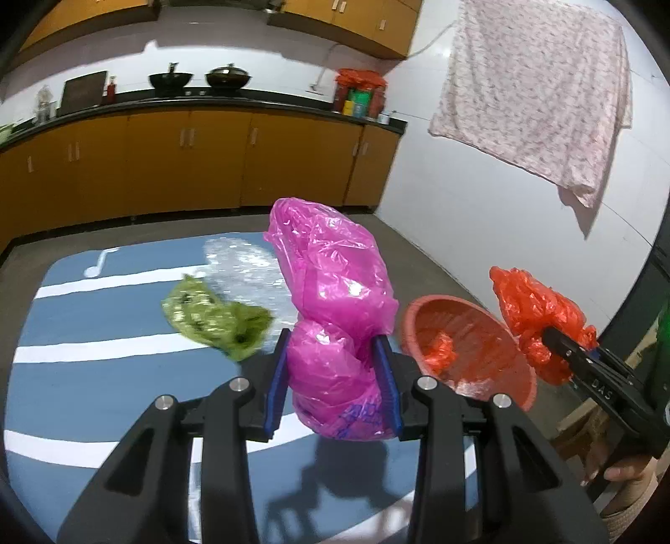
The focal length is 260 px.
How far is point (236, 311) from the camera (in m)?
0.215
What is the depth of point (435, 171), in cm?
159.6
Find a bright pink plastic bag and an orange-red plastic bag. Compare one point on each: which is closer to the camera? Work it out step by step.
Bright pink plastic bag: at (333, 269), depth ≈ 11.9 cm
Orange-red plastic bag: at (531, 306), depth ≈ 18.9 cm
Compare the depths: 11.9 < 18.9
Answer: bright pink plastic bag
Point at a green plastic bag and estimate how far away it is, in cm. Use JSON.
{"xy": [208, 318], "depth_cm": 26.4}
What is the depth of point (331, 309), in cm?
10.9
